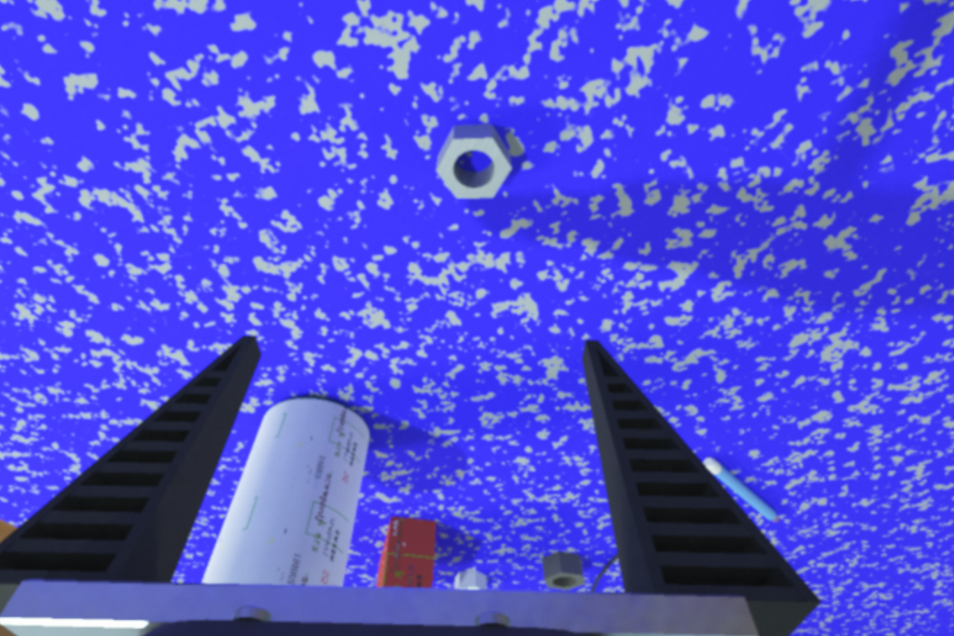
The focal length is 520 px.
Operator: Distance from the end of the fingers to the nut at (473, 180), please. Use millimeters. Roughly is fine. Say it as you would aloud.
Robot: Ninety-nine millimetres.
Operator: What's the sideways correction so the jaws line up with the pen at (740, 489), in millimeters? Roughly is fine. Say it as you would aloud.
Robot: Right one hundred ninety-nine millimetres.
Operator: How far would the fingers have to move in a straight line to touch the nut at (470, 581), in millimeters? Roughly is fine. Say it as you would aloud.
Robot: Four hundred eight millimetres.
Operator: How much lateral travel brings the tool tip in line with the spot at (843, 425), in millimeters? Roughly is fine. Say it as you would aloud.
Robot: Right two hundred forty-six millimetres.
